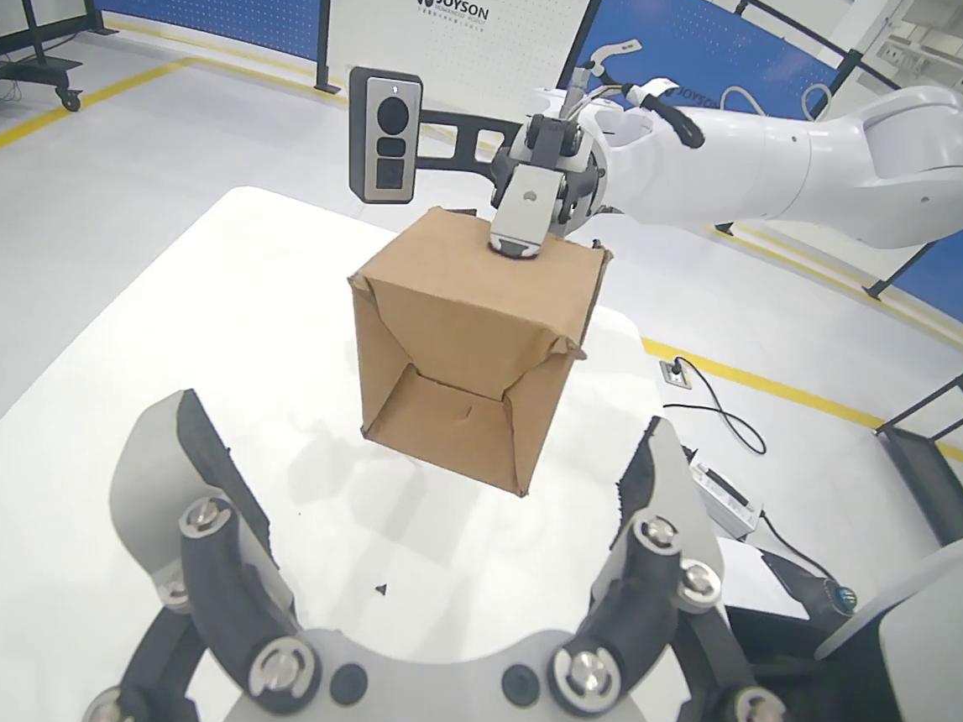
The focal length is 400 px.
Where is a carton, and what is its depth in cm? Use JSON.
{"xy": [464, 346], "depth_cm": 13.7}
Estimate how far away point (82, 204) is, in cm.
130.3
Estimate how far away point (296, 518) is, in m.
0.286
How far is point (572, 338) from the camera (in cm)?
11.8
